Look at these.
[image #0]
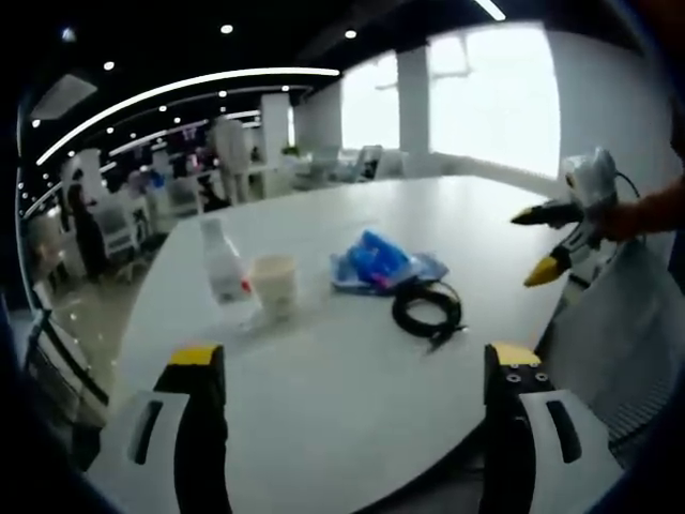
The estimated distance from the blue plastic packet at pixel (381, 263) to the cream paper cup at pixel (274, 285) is 0.193 meters.
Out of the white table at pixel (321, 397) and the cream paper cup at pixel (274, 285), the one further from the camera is the cream paper cup.
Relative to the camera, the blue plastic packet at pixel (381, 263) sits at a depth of 0.406 meters.
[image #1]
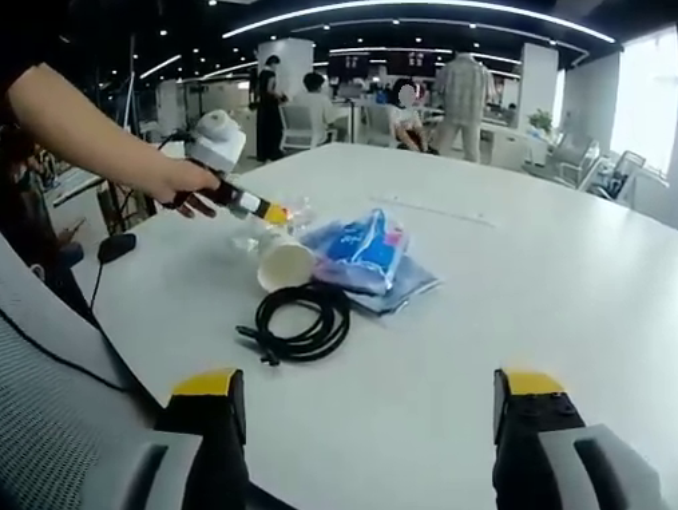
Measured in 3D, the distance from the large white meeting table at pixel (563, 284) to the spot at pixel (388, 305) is 0.302 meters.
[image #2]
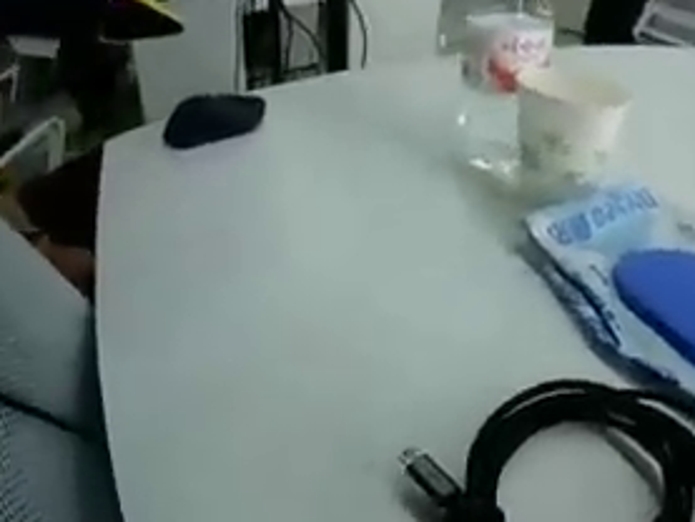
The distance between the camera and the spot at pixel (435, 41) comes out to 2.075 meters.
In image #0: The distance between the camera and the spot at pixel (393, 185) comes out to 1.267 meters.
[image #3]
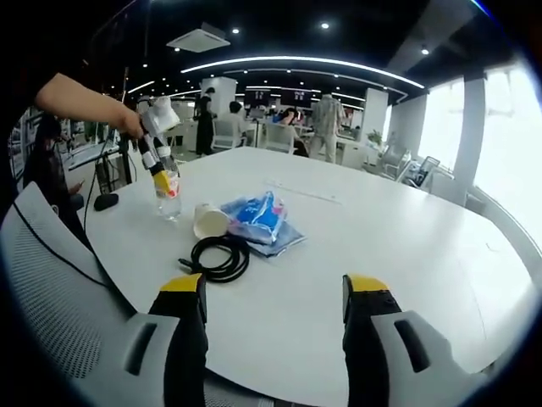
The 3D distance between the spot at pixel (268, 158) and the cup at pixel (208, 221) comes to 0.749 meters.
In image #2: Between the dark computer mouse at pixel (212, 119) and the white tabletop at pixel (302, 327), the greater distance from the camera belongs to the dark computer mouse.
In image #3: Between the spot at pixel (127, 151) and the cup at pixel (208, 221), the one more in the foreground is the cup at pixel (208, 221).
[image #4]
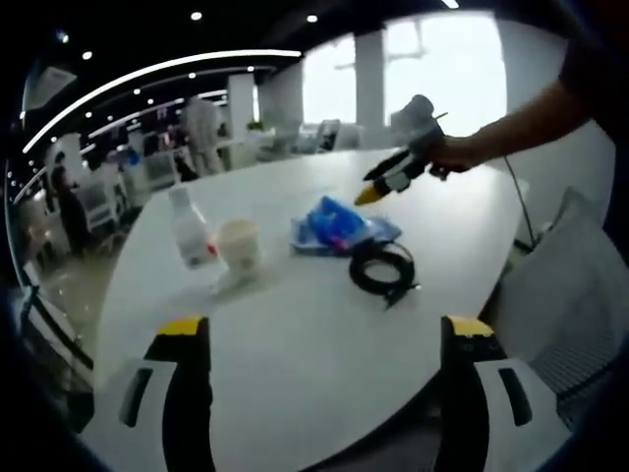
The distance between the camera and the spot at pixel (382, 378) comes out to 0.184 meters.
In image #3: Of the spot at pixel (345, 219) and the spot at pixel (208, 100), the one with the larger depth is the spot at pixel (208, 100).
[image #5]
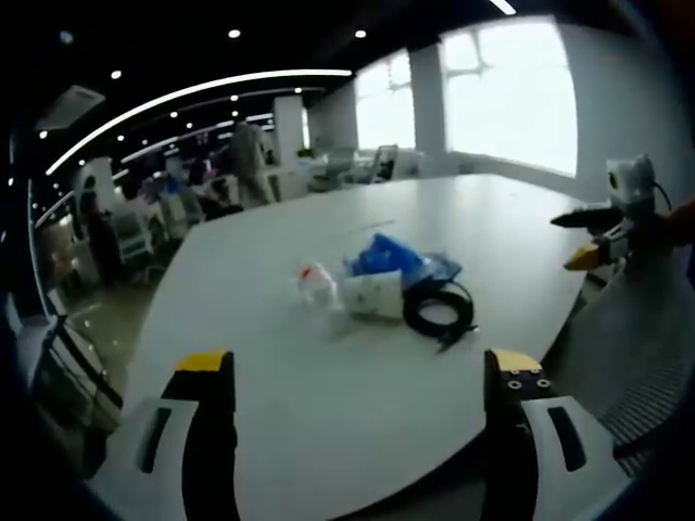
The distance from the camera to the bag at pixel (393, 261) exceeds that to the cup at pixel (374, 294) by 0.094 meters.
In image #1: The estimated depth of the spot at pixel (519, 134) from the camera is 2.380 meters.
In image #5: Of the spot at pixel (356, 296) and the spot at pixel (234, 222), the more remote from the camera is the spot at pixel (234, 222).
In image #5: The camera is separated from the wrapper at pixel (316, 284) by 0.347 meters.
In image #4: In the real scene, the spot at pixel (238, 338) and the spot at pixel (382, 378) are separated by 0.184 meters, point to point.
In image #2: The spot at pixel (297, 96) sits 0.555 meters from the camera.
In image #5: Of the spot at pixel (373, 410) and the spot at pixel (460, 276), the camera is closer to the spot at pixel (373, 410).
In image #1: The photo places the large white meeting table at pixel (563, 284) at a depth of 0.345 meters.
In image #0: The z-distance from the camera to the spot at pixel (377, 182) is 1.354 meters.
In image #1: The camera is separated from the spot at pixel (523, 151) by 2.427 meters.
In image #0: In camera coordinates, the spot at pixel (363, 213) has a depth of 0.800 meters.
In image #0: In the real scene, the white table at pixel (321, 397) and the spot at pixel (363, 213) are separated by 0.662 meters, point to point.
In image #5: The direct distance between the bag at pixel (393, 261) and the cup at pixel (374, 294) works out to 0.111 meters.
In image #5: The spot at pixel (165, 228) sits 2.568 meters from the camera.
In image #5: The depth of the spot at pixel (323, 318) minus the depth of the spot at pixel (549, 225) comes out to -0.286 meters.
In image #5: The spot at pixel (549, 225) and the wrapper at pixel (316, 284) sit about 0.856 meters from each other.
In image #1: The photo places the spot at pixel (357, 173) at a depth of 0.829 meters.
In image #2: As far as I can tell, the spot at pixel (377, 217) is 0.345 meters from the camera.
